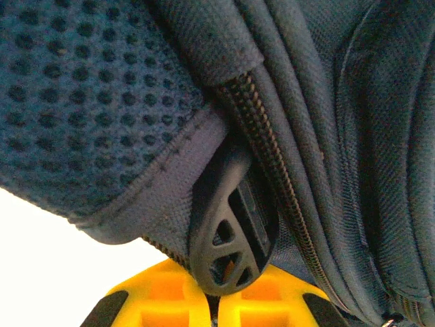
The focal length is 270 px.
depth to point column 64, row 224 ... 0.132 m
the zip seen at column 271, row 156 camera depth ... 0.067 m
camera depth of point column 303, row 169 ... 0.073 m
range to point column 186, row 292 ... 0.064 m
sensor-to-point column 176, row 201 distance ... 0.062 m
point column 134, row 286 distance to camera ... 0.066 m
